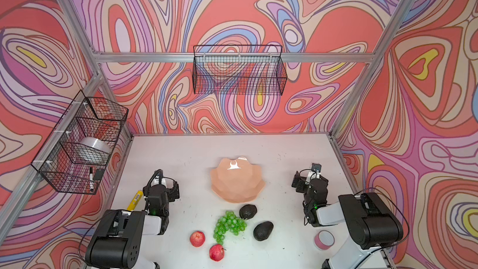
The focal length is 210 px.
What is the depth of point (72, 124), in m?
0.746
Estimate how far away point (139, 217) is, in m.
0.501
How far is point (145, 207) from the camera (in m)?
0.750
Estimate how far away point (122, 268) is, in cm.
45.6
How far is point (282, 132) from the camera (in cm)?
128.2
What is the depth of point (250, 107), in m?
1.154
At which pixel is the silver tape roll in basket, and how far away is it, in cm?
(98, 147), 74.9 cm
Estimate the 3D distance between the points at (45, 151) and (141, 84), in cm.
52.1
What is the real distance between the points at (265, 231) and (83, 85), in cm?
93.3
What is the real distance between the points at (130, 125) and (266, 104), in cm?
76.9
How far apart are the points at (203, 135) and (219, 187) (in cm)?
38.9
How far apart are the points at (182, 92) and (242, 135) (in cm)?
42.1
